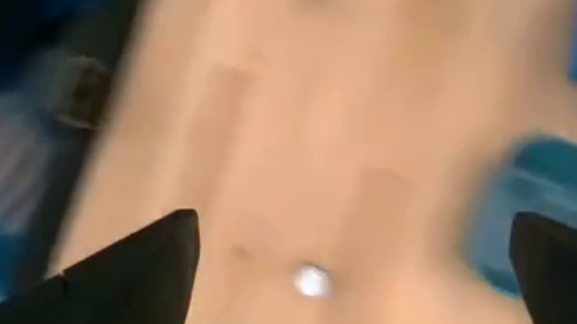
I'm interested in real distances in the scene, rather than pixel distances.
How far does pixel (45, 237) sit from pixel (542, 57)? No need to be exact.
approximately 39 centimeters

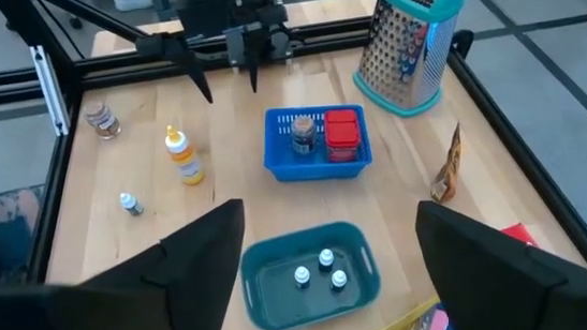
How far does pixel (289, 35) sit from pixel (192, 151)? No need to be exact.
approximately 35 centimeters

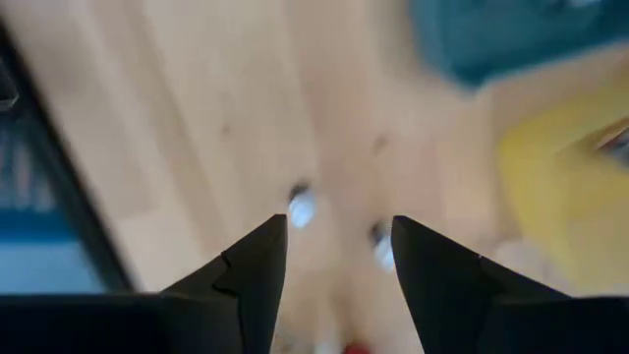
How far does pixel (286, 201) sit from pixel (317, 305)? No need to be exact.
approximately 11 centimeters

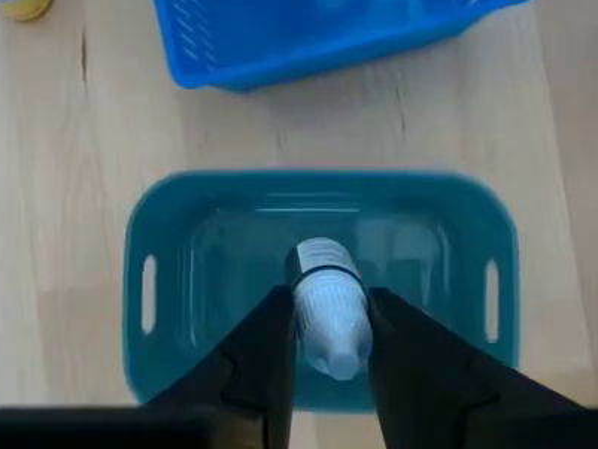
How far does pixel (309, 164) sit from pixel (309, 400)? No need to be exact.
approximately 12 centimeters

